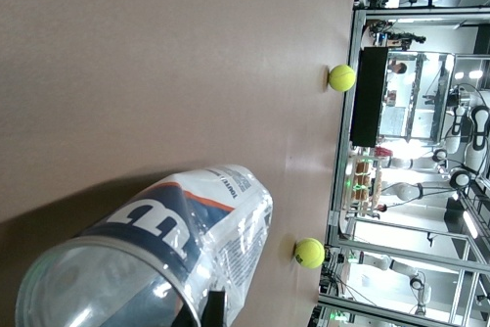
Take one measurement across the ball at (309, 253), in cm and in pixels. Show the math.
Real size ≈ 6.4 cm
Opposite edges: (309, 238), (309, 267)
Apparent size = 267 - 238 = 29 px
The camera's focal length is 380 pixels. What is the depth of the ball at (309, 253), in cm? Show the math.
Depth = focal length × real size / apparent size = 380 × 6.4 / 29 = 83.9 cm
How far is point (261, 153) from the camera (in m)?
0.507
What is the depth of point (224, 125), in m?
0.372
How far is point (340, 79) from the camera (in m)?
0.973
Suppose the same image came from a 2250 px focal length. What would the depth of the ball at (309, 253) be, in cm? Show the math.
Depth = focal length × real size / apparent size = 2250 × 6.4 / 29 = 496.6 cm
